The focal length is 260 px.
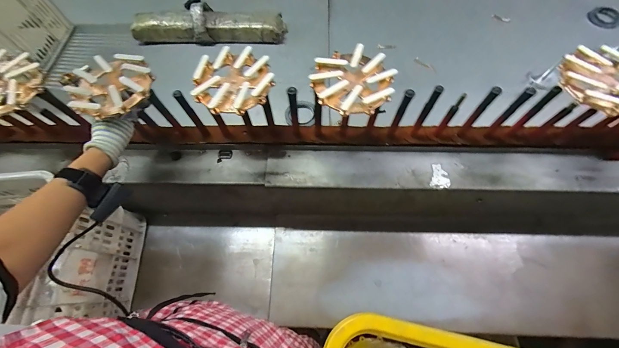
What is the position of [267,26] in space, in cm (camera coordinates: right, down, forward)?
(-11.4, -40.5, 72.2)

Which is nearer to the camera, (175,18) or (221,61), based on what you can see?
(221,61)

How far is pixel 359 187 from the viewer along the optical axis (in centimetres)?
56.1

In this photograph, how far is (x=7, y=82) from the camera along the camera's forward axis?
0.48 metres

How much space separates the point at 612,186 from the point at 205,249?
0.92 metres

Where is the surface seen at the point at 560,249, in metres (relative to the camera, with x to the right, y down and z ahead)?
(0.611, 0.183, 0.642)

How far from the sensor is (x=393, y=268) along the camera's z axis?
64.2 cm

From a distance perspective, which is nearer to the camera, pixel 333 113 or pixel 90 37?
pixel 333 113

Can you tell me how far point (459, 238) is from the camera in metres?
0.67

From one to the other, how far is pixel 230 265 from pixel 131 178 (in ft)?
1.01

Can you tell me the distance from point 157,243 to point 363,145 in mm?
600

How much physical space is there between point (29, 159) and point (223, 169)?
1.621 ft

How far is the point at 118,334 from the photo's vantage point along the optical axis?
239mm

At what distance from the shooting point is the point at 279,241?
68.7 cm

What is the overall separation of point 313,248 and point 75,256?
0.50 m

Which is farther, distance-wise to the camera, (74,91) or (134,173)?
(134,173)

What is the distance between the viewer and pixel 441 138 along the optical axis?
1.881 feet

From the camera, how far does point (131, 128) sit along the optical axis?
49.2 centimetres

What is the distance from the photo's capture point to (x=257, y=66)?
1.485 feet

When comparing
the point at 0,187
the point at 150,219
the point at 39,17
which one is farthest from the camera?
the point at 39,17

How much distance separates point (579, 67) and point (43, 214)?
0.86 metres

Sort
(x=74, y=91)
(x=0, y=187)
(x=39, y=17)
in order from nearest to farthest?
(x=74, y=91)
(x=0, y=187)
(x=39, y=17)

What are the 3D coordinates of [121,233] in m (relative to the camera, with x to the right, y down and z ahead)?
(-0.452, 0.142, 0.632)
